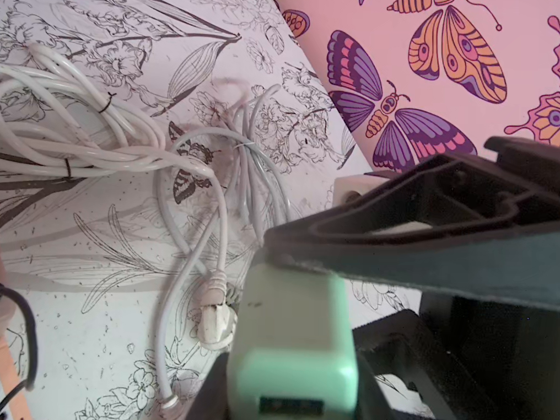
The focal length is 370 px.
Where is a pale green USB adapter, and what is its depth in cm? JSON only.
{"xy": [292, 359], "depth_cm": 7.1}
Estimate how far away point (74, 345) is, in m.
0.25
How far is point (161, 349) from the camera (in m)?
0.28
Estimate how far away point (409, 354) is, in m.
0.14
